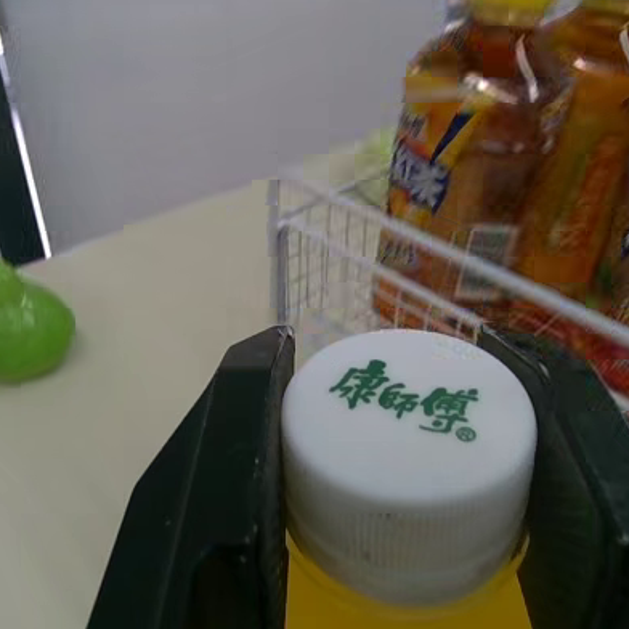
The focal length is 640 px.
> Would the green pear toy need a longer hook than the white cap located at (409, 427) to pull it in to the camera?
yes
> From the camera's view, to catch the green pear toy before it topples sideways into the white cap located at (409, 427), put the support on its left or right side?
right
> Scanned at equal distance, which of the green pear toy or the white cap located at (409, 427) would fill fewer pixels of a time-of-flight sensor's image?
the white cap
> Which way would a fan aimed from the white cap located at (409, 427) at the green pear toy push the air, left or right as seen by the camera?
left
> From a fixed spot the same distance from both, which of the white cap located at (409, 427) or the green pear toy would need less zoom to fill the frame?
the green pear toy
